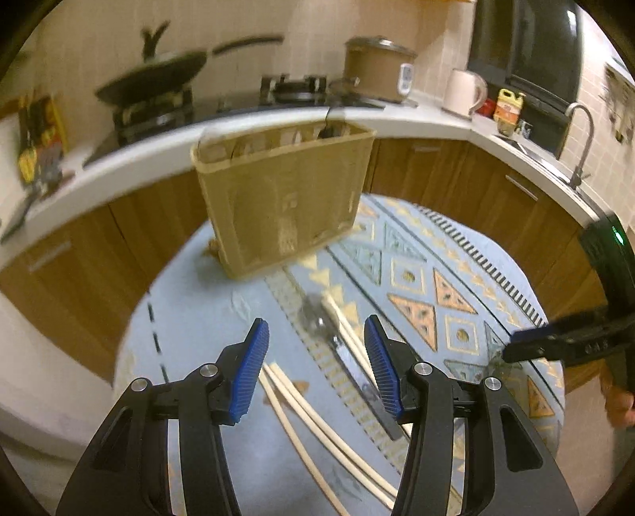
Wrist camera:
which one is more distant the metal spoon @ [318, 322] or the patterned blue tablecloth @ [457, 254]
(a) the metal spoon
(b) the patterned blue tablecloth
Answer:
b
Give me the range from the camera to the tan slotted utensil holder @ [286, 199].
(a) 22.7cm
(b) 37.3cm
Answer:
a
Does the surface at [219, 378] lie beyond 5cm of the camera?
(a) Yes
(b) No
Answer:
a
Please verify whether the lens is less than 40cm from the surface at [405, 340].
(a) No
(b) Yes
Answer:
b
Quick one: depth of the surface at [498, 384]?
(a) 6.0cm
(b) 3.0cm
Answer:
a
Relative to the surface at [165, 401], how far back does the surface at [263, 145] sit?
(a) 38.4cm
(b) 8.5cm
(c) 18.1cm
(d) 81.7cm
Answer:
c
